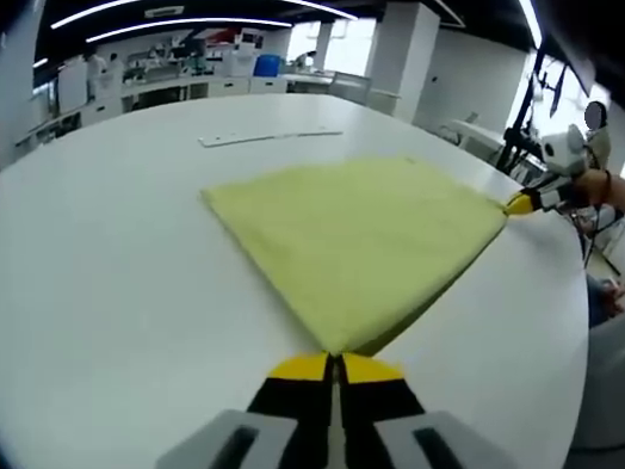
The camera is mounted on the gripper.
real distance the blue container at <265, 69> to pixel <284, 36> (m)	4.31
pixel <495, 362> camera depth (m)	0.13
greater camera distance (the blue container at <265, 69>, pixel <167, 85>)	blue container at <265, 69>
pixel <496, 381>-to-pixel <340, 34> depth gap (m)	4.32
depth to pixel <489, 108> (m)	3.17
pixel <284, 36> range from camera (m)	4.85
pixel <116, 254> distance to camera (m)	0.17
